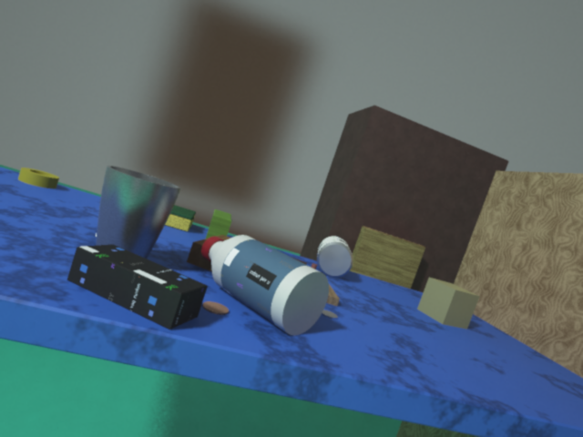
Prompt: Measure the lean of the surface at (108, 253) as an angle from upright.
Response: 90 degrees.

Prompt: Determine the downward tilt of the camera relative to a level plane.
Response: 4 degrees.

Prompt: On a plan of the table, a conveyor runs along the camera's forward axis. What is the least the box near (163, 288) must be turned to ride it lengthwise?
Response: 75 degrees.

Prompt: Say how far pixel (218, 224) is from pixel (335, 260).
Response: 22.3 cm.

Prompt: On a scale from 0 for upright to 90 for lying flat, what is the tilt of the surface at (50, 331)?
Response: 0 degrees.

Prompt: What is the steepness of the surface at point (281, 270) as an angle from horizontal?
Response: 45 degrees.

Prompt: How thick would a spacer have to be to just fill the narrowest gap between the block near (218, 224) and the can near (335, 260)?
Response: 17.0 cm.

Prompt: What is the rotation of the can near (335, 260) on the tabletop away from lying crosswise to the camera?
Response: 85 degrees.

